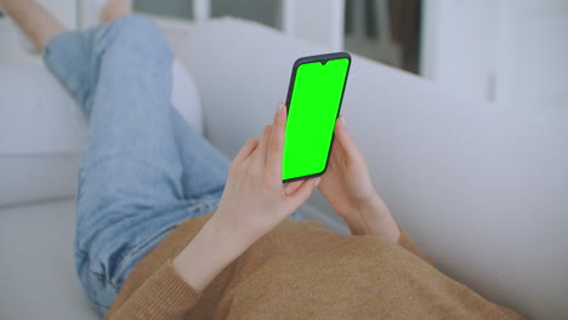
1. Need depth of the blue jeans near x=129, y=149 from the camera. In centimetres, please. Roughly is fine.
143 centimetres
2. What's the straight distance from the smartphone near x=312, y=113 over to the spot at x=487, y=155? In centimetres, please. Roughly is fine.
28 centimetres
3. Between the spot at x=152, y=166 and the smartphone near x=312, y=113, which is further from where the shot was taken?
the spot at x=152, y=166
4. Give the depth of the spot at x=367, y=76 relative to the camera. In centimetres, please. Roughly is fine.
152 centimetres
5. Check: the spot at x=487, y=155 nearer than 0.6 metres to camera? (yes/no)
no
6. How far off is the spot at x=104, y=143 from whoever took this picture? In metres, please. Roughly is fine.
1.43 metres
